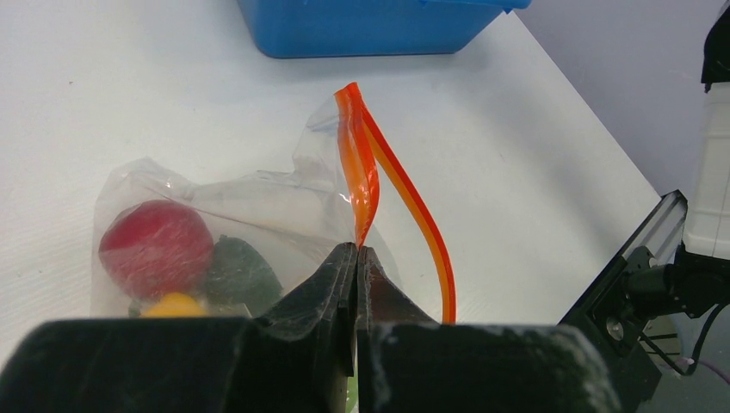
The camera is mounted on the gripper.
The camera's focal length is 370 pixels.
The surface at (505, 295) or the surface at (279, 200): which one is farther away from the camera? Reply in plain English. Answer: Checking the surface at (505, 295) against the surface at (279, 200), the farther from the camera turns out to be the surface at (505, 295).
Give me the range from the camera to the surface at (134, 44). Reply in plain English. Answer: The surface at (134, 44) sits 385 millimeters from the camera.
Compute the depth of the surface at (126, 169) in camera coordinates. Reply in plain English. Answer: The camera is separated from the surface at (126, 169) by 331 millimeters.
What's the camera depth reading for the surface at (330, 376)? Reply in plain English. Answer: The distance from the camera to the surface at (330, 376) comes out to 77 millimeters.
Say which is more distant from the camera: the surface at (274, 33) or the surface at (54, 209). Reply in plain English. Answer: Ranking the surface at (274, 33) and the surface at (54, 209) by depth, the farther comes out as the surface at (274, 33).
What is the Euclidean distance between the surface at (274, 33) and the surface at (54, 209)? Reply in plain English. Answer: The surface at (274, 33) and the surface at (54, 209) sit about 268 millimeters from each other.
